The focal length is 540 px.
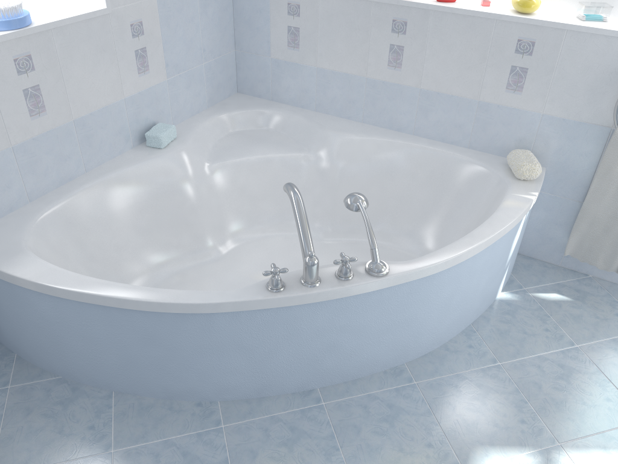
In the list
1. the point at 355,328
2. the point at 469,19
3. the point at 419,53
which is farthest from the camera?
the point at 419,53

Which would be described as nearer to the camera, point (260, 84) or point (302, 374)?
point (302, 374)

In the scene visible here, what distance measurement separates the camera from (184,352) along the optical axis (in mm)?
1627

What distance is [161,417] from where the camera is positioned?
1.71 m

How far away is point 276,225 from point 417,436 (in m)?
1.17

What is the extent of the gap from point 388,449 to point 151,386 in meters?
0.78

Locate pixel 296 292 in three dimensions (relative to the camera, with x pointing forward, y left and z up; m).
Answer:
(1.54, 0.04, -0.17)

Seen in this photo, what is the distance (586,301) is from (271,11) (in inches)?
73.8

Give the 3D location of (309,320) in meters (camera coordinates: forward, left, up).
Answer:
(1.62, 0.00, -0.27)

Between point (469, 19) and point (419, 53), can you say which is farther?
point (419, 53)

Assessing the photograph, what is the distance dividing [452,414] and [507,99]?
1.24 m

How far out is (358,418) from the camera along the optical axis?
1.73m

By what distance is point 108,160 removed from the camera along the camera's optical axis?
7.07 feet

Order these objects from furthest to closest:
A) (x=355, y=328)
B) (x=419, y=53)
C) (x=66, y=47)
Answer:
(x=419, y=53) > (x=66, y=47) > (x=355, y=328)

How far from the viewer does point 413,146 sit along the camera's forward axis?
7.77 feet

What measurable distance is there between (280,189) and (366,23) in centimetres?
81

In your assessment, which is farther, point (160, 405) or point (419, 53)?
point (419, 53)

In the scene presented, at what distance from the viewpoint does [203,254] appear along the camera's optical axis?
2.33 m

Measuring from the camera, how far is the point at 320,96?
257 centimetres

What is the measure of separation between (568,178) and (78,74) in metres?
1.93

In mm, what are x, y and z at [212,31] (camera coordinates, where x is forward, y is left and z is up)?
(2481, 446, 927)

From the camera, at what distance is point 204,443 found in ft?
5.38

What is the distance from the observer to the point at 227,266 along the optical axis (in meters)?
2.30
